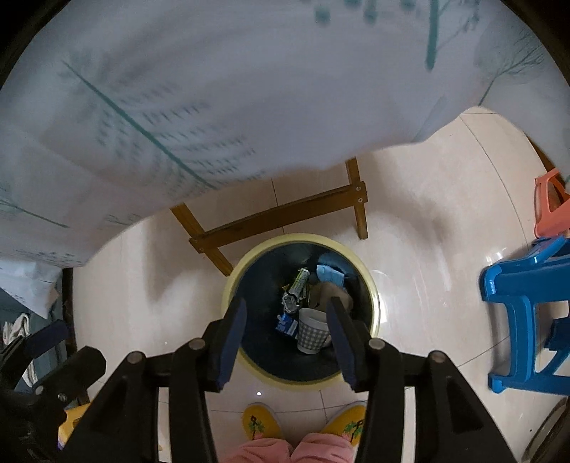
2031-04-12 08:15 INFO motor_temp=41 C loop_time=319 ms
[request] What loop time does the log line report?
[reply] 319 ms
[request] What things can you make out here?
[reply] Patterned cloth, wooden frame, round bin with litter, blue plastic stool, yellow shoes, black gripper
[request] Could you check which is nearer to the camera, the surface at <145, 343> or the surface at <184, 211>?
[reply] surface at <184, 211>
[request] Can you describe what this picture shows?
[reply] A wide-angle view looks down past black gripper fingers at a round bin with a pale rim on a light tiled floor, with patterned fabric hanging overhead and someone's yellow shoes at the bottom.
[request] How far does the camera sit from the tablecloth at <160, 124> (inches)? Leave out the unit.
[reply] 2.5
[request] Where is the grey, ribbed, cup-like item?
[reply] Inside the round bin
[request] Measure the surface at <205, 157> to the tablecloth at <160, 124>, straight line. [inches] Leave out the unit.
[reply] 1.1
